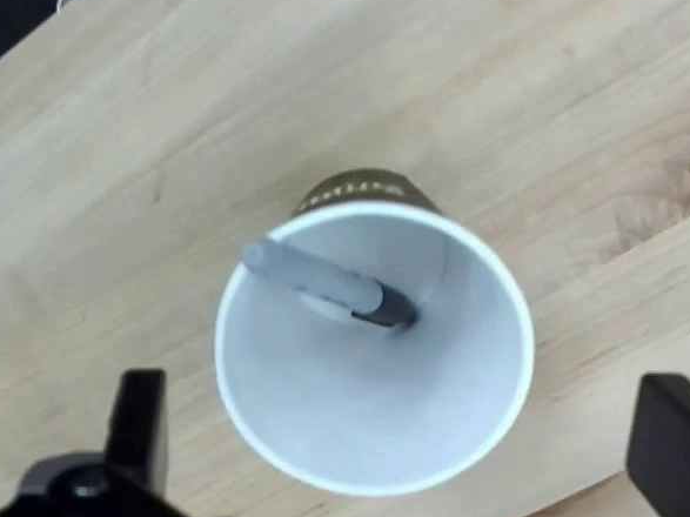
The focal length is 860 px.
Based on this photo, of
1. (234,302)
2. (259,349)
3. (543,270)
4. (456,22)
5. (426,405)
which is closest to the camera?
(234,302)

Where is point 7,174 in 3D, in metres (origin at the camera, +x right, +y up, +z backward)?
(-0.136, 0.034, -0.337)

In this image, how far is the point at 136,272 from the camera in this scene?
13.71 inches

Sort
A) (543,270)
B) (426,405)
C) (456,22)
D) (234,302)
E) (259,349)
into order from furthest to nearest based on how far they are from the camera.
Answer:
1. (543,270)
2. (456,22)
3. (426,405)
4. (259,349)
5. (234,302)

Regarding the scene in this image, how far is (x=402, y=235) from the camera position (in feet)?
1.123

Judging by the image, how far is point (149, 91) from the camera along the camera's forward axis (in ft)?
1.071

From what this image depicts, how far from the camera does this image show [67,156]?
0.334 metres

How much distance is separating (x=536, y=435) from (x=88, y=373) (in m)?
0.192

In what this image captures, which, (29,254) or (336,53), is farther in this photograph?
(29,254)

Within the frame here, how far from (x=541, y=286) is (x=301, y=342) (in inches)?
4.04

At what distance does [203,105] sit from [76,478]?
23.6 cm

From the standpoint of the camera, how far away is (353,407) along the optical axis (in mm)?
291

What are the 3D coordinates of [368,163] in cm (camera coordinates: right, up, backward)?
(0.8, 3.6, -33.4)

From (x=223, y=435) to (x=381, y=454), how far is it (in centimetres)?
12.4

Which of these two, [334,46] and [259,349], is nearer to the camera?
[259,349]

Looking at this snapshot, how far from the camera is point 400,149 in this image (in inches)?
13.09

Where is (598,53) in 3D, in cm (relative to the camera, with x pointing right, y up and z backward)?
(8.8, 7.2, -32.2)

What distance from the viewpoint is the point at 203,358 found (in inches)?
14.16

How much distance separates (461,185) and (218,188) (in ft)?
0.306

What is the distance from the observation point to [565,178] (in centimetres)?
33.5

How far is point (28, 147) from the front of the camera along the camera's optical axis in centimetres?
33.3

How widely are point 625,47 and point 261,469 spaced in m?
0.220

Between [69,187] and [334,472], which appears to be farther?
[69,187]
